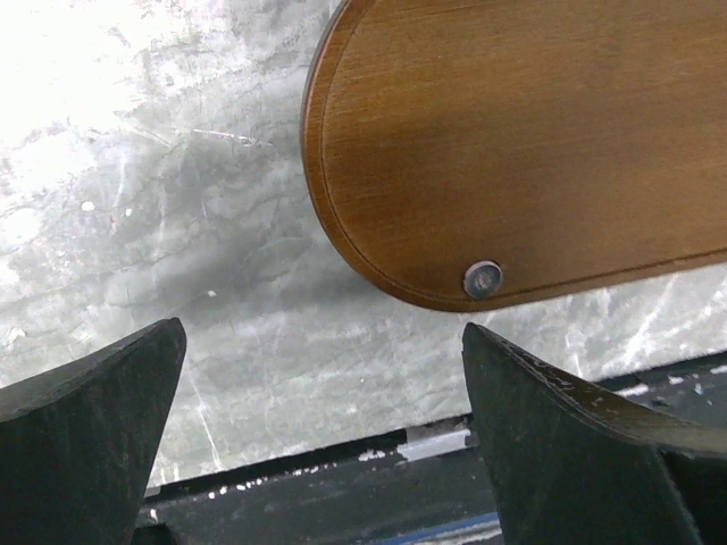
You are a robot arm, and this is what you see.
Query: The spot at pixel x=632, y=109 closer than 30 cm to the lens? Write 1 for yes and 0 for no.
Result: 1
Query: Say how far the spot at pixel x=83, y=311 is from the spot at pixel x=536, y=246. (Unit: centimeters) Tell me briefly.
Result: About 14.0 cm, straight-line.
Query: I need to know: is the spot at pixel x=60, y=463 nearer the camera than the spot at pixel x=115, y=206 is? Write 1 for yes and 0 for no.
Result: 1
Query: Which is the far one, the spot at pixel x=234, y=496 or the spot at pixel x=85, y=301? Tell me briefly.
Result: It's the spot at pixel x=234, y=496.
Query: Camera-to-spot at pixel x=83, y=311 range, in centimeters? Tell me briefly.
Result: Maybe 15.1 cm.
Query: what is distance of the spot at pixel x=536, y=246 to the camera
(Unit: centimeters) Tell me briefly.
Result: Estimated at 14.1 cm.
